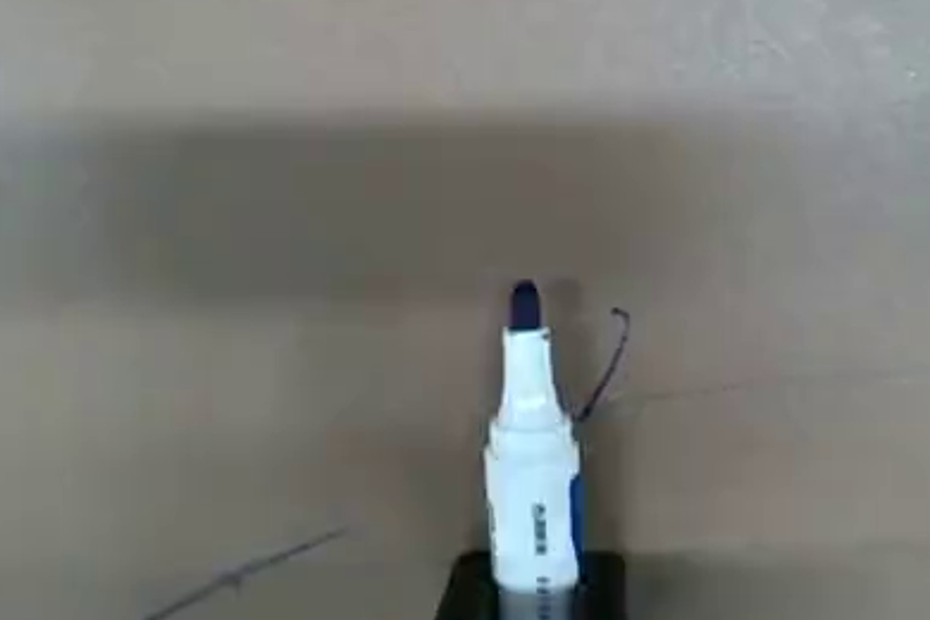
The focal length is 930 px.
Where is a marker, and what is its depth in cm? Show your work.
Position in the image: (532, 449)
Edge pixels: (492, 561), (578, 561)
Size in the image = 578 - 492 = 86 px
Actual size ≈ 1.3 cm
Distance from the camera = focal length * actual size / size in the image = 930 * 1.3 / 86 = 14.1 cm
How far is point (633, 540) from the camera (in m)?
0.155
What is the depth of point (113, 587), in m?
0.158
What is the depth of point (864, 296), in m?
0.148
